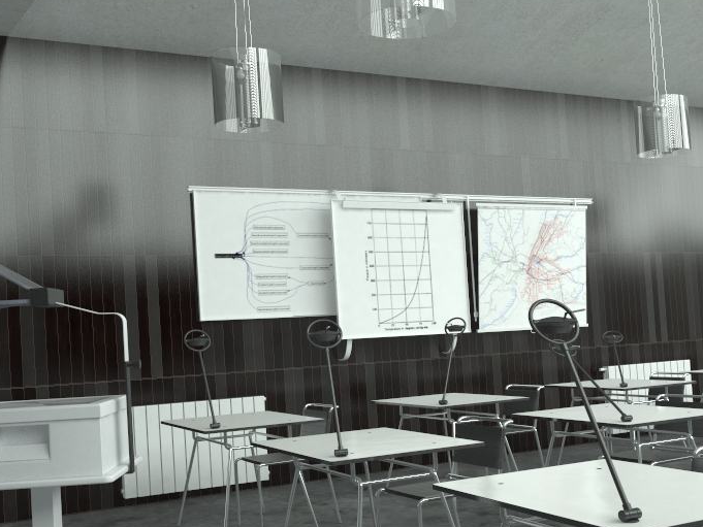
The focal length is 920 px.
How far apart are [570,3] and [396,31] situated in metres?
4.08

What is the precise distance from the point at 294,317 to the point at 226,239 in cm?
78

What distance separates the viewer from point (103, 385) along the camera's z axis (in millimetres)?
6414

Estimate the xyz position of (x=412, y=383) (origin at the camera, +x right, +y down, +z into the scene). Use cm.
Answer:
(50, 98, 747)

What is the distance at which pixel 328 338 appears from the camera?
12.3ft

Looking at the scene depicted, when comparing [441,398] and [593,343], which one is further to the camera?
[593,343]

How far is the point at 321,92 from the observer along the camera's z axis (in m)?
7.41

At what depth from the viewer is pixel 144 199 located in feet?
21.9

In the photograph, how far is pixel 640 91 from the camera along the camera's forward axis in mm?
8724

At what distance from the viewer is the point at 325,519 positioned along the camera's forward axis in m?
5.56

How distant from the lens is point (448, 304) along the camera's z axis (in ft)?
24.4

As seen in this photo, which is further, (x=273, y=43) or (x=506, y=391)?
(x=273, y=43)

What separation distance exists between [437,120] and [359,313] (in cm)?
191

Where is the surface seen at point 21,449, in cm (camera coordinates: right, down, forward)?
(-117, 66, 330)

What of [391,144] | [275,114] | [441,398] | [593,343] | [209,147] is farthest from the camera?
[593,343]

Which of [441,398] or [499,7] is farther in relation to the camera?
[499,7]

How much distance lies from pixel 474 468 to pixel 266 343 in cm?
192

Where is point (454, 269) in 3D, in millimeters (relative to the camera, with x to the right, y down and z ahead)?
(848, 52, 7483)

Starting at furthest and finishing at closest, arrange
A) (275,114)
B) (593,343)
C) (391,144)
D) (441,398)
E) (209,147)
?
(593,343), (391,144), (209,147), (441,398), (275,114)

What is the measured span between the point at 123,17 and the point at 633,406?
425cm

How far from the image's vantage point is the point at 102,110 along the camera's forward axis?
664 cm

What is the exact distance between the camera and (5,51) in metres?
6.41

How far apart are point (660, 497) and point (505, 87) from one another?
628cm
